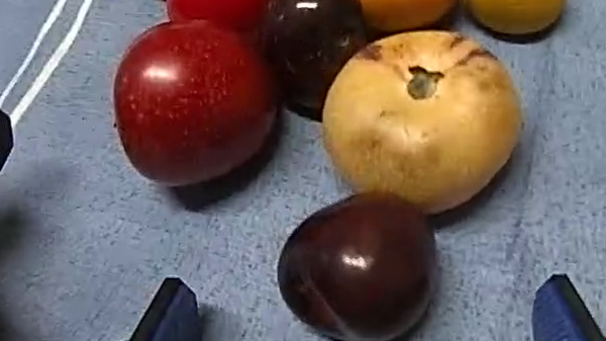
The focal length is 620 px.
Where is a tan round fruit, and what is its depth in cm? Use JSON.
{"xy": [421, 119], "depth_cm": 11.9}
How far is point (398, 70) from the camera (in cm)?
12.6
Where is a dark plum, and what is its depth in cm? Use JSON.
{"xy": [359, 269], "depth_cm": 10.6}
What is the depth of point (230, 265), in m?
0.13
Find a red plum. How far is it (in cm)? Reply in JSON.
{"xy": [194, 102], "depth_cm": 12.5}
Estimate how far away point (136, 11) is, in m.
0.19
